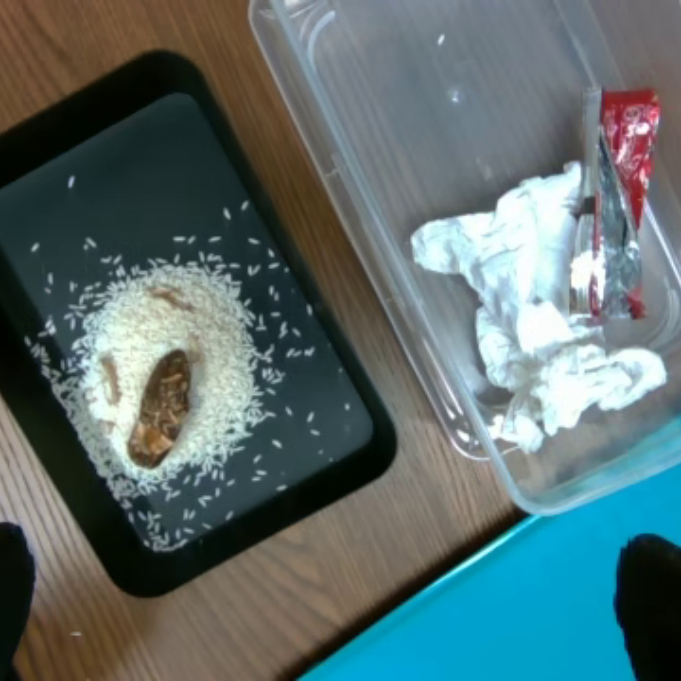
**Question:** What is the two-direction offset between the gripper axis and the black tray at (x=133, y=139)?
**Answer:** left by 117 mm / up by 20 mm

**Question:** How far is the black tray at (x=133, y=139) from me, looking through this camera?
**Answer:** 368 mm

